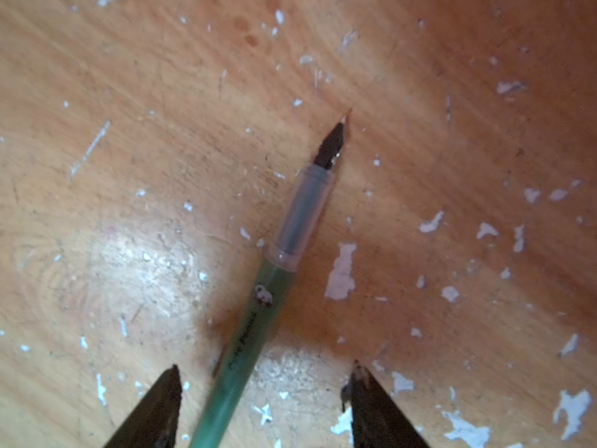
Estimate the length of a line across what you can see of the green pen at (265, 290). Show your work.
Physical size ~ 1.1 cm
Edge pixels: (253, 285), (285, 298)
Size in the image = sqrt((285 - 253)**2 + (298 - 285)**2) = 35 px
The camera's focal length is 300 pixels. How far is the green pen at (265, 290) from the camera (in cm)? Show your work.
Distance from the camera = focal length * physical size / size in the image = 300 * 1.1 / 35 = 9.4 cm
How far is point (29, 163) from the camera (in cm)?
10.2
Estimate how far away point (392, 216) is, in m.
0.100
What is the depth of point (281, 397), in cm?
11.2
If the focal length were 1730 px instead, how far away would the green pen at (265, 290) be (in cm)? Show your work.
Distance from the camera = focal length * physical size / size in the image = 1730 * 1.1 / 35 = 54.4 cm
